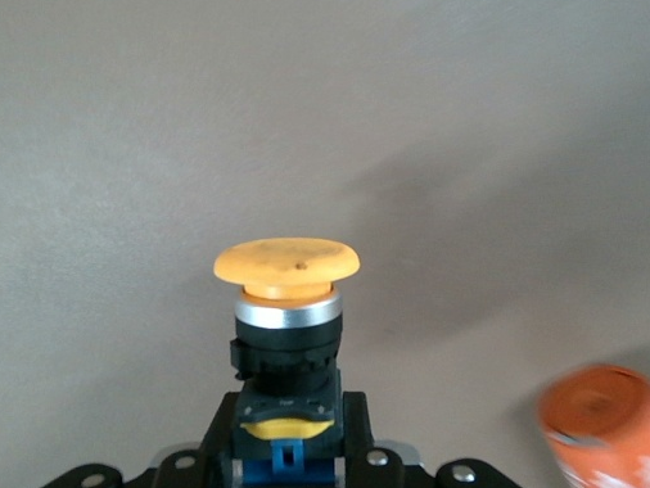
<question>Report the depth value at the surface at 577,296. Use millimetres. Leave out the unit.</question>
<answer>211</answer>
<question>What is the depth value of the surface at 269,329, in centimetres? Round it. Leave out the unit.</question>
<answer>13</answer>
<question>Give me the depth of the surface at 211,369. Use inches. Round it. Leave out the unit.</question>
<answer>9</answer>
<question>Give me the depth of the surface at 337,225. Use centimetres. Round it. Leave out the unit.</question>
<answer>21</answer>
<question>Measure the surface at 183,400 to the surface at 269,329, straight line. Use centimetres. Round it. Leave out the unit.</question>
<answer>13</answer>
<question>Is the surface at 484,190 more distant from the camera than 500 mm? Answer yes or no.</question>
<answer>no</answer>
